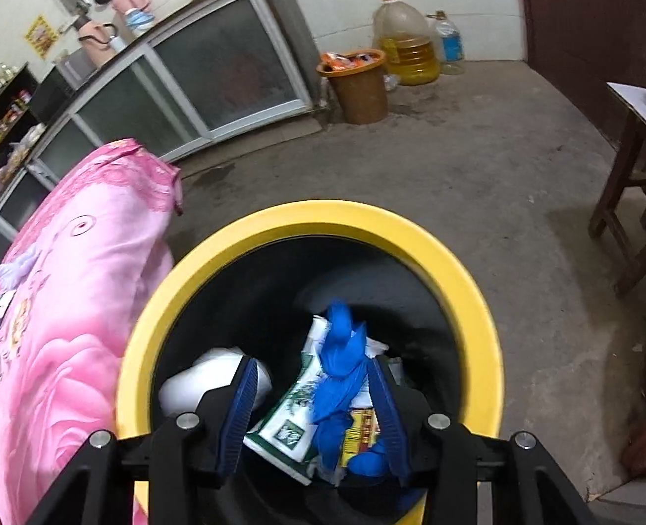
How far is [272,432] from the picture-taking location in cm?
27.5

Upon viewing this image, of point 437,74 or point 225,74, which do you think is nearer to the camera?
point 225,74

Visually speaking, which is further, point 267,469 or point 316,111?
point 316,111

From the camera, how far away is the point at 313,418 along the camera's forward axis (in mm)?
275

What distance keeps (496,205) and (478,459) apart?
0.843m

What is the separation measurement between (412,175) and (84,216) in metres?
0.869

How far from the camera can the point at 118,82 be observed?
914mm

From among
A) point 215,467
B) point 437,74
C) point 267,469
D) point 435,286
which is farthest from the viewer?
point 437,74

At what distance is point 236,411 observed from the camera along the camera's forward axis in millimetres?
80

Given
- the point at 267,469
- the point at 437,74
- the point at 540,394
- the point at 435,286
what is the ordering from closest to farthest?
the point at 435,286 → the point at 267,469 → the point at 540,394 → the point at 437,74

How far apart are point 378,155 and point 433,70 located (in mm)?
683

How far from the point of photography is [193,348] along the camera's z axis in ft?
0.826

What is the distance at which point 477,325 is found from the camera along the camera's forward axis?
142 millimetres

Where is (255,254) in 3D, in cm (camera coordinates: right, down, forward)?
(-5.7, -0.7, 25.4)

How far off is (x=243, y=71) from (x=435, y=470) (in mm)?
1260

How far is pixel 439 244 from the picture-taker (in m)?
0.176

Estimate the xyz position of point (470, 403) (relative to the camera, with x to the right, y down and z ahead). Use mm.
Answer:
(72, 67, 123)

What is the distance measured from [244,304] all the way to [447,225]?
647 mm

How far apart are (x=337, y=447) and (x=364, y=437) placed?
0.134 feet

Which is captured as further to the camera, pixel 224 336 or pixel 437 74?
pixel 437 74

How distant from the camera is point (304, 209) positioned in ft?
0.768

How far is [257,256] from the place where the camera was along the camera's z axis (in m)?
0.256

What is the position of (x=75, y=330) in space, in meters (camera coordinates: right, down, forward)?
(-0.228, 0.058, 0.206)
